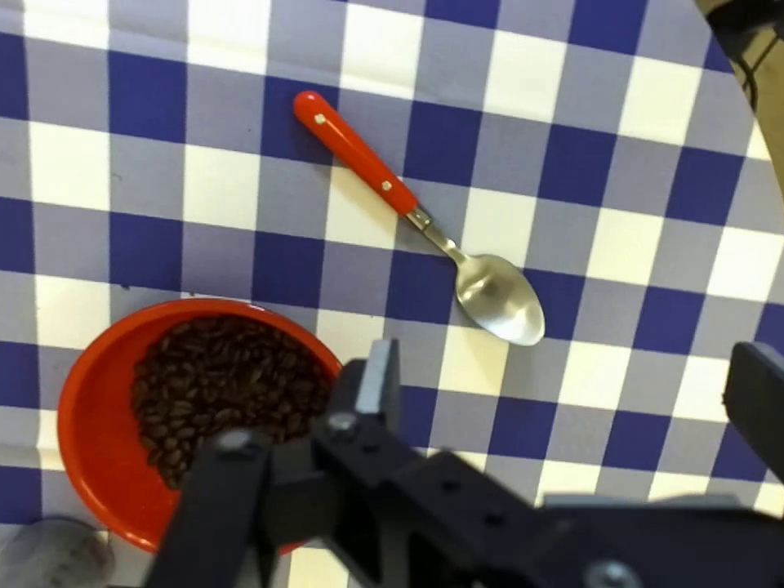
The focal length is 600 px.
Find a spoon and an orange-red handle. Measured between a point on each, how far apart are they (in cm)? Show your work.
Spoon: at (496, 295), depth ≈ 36.5 cm
Orange-red handle: at (314, 113), depth ≈ 31.9 cm
Difference in the image plane ≈ 14.0 cm
Depth difference = 36.5 − 31.9 = 4.6 cm
Straight-line distance = √(difference in the image plane² + depth difference²) = √(14.0² + 4.6²) = 14.7 cm
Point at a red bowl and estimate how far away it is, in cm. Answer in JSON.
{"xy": [118, 484], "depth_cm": 34.2}
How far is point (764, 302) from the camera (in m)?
0.385
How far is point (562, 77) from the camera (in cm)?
33.6
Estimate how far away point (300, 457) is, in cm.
11.0
